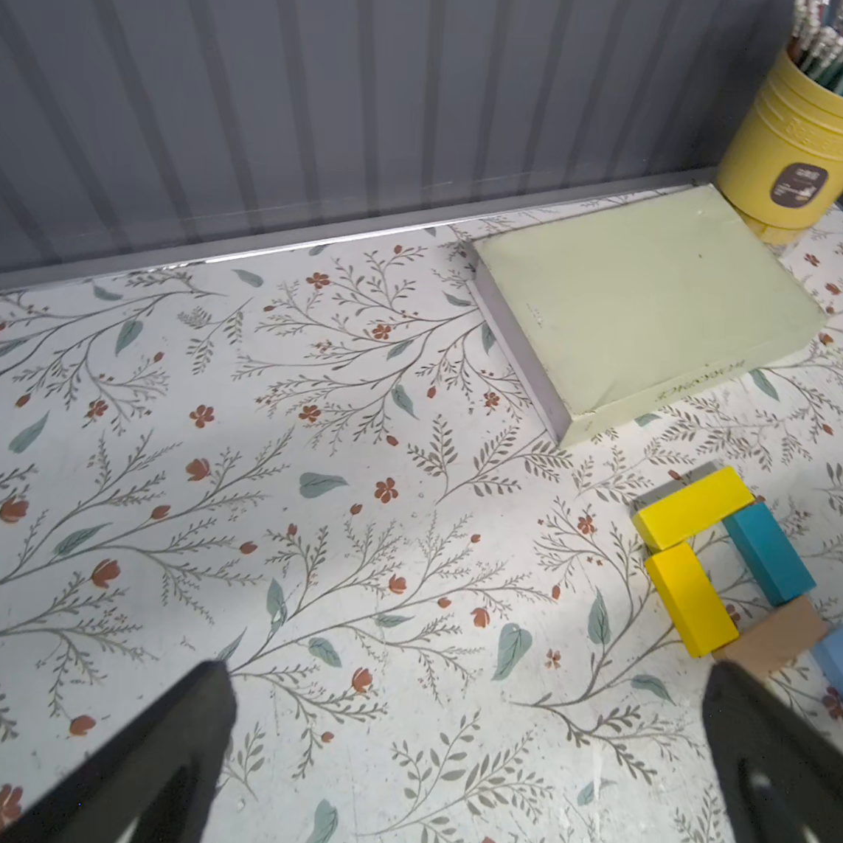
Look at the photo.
If the photo were flipped vertically, which side would the tan block at <788, 633> be on, right or left?
Right

Suppose the robot wants the tan block at <788, 633> dead centre in its view. Should it rotate the camera right or left?
Right

